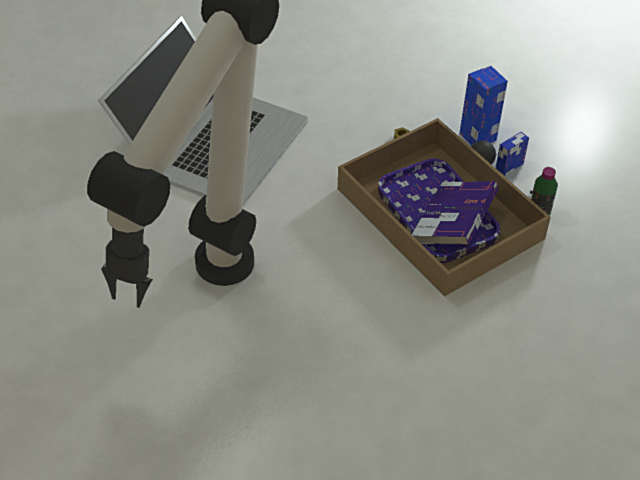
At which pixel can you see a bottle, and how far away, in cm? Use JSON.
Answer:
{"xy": [545, 190], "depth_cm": 258.0}

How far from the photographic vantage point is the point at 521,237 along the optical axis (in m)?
2.525

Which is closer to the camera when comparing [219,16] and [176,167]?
[219,16]

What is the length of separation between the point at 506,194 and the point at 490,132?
0.696 feet

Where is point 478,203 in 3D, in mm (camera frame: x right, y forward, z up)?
(358, 2563, 82)

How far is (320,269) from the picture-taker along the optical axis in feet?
8.295

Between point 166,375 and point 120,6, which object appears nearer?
point 166,375

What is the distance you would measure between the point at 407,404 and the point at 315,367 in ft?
0.677

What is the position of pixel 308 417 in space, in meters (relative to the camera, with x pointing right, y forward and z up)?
(-0.023, 2.268, -0.355)

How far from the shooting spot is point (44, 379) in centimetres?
231.5

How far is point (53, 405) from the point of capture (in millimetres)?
2274

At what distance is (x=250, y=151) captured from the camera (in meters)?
2.760

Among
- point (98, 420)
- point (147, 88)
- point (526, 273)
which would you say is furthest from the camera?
point (147, 88)

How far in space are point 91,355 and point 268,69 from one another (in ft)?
3.258

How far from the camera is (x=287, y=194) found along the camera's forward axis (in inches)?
105.59

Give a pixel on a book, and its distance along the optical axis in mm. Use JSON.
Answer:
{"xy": [455, 213], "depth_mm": 2562}

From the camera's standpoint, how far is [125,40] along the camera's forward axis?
3056 millimetres

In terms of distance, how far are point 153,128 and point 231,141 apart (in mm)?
270

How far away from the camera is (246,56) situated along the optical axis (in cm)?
213.8
